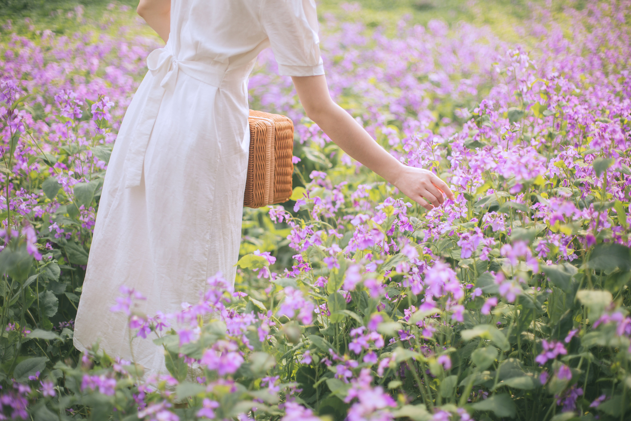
**I need to know which of the woven wicker basket and the green leaf at <497, 405> is farther from the camera. Answer in JSON.**
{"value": "woven wicker basket"}

**Length of the green leaf at <497, 405>, in meters? Answer in JSON.**
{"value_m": 0.08}

**wondering how long the dress sleeve cuff is
(Unit: meters) Answer in JSON.**
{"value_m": 0.10}

